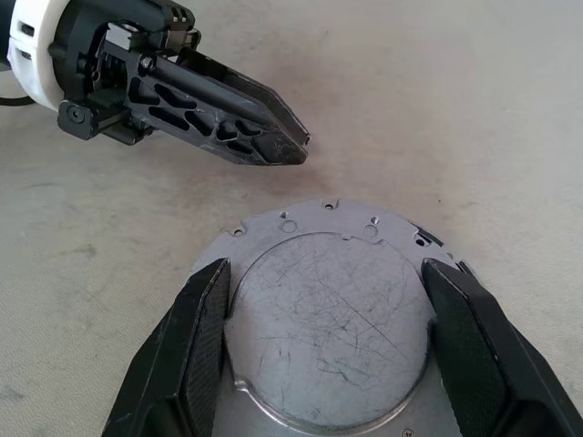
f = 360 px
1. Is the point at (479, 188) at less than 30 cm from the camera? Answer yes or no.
Yes.
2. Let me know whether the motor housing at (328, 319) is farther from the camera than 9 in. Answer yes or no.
No.
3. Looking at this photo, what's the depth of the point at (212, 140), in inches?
5.5 in.
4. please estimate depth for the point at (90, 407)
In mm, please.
109 mm.
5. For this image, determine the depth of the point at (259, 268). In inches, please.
4.1 in.
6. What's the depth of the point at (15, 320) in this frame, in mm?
129 mm.
